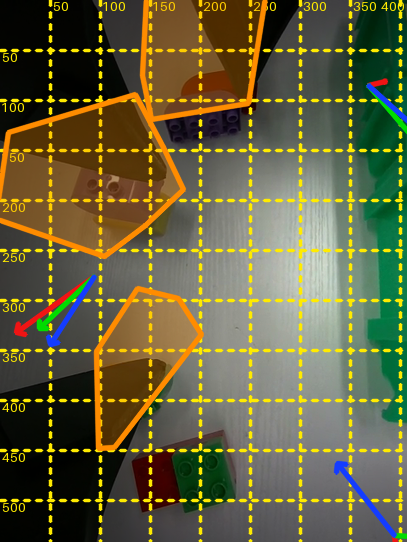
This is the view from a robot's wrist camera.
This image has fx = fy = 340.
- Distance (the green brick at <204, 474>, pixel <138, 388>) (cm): 11.8
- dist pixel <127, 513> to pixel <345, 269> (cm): 23.4
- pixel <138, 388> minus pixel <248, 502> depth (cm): -10.9
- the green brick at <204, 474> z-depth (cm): 19.5
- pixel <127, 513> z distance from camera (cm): 22.8
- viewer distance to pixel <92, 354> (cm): 25.8
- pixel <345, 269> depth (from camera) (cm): 25.4
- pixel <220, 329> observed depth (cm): 25.3
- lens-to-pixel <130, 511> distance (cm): 22.8
